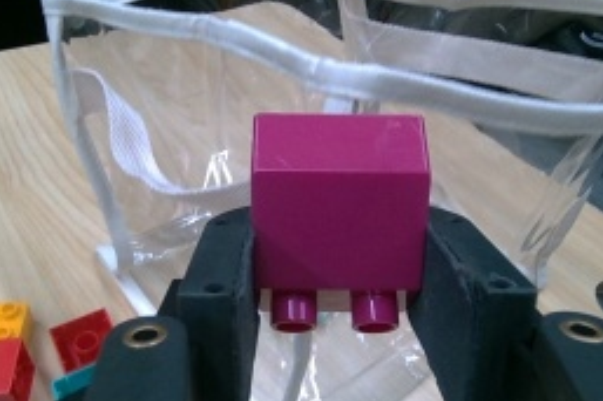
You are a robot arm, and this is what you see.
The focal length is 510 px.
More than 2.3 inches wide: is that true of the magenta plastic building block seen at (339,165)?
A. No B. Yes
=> A
